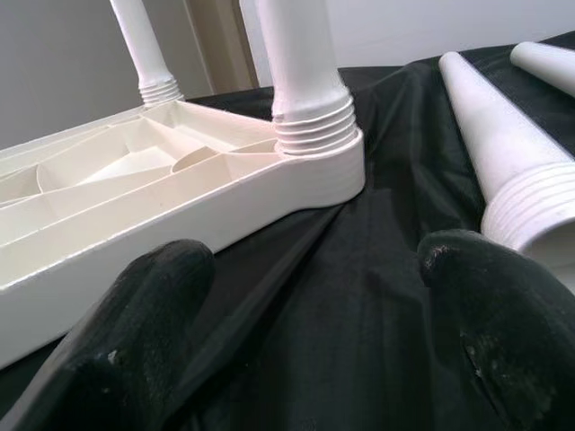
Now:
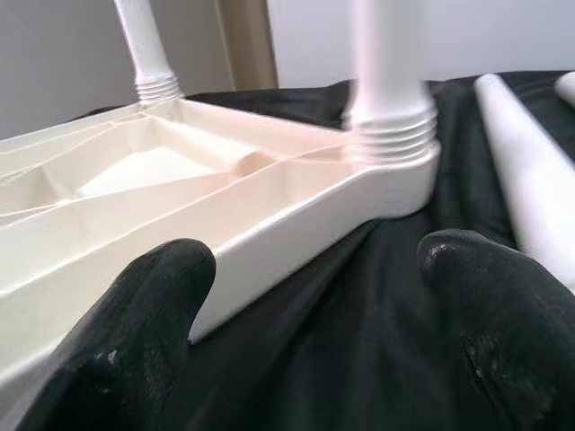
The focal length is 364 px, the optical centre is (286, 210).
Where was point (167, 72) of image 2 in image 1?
[166, 76]
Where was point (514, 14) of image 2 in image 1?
out of view
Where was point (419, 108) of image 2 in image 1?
moved
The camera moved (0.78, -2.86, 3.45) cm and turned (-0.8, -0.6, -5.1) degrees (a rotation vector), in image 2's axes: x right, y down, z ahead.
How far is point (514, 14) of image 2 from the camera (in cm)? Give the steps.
In image 1: out of view, so can't triangulate
Depth by eye ≈ 39.2 cm
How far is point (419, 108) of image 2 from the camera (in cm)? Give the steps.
In image 1: it moved, so can't triangulate
Depth by eye ≈ 18.4 cm
